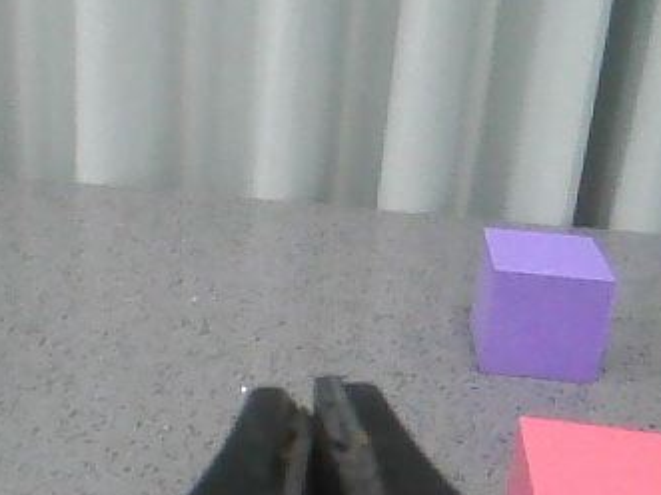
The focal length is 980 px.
* **point (426, 392) camera depth:** 49.6 cm.
* **point (426, 392)–point (24, 174) distance:** 43.2 cm.
* **farther-by point (402, 100) vs point (28, 266):** 11.8 cm.
